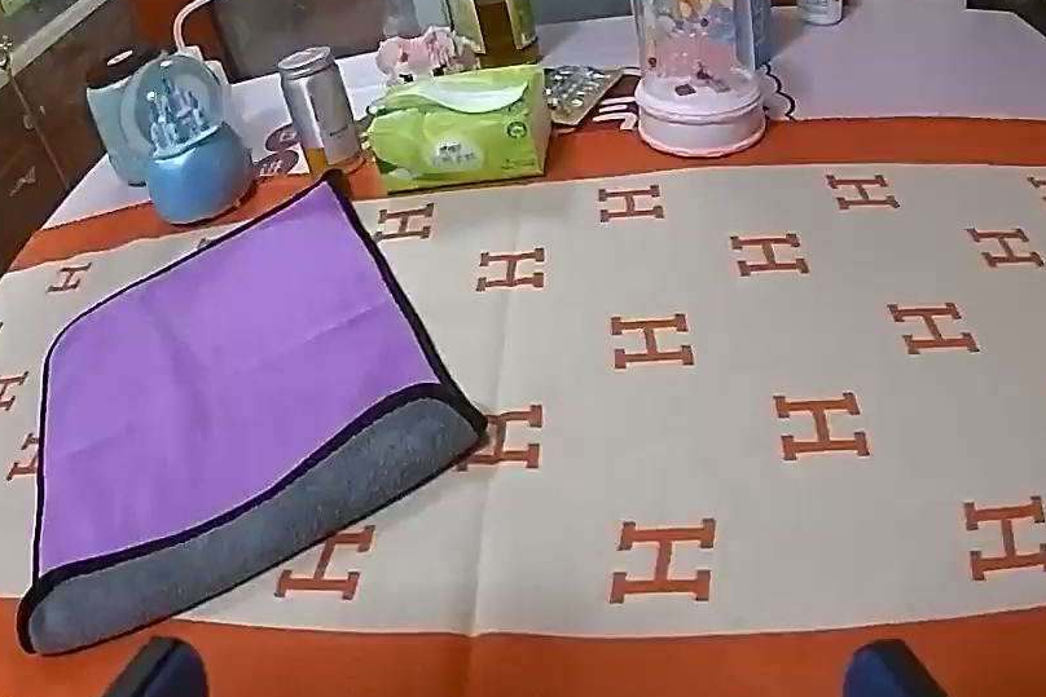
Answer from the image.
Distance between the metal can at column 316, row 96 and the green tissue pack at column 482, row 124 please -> Roughly 16.2 centimeters.
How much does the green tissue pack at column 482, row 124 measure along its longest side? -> My estimate is 14.7 centimeters.
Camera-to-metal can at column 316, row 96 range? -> 62.7 centimeters.
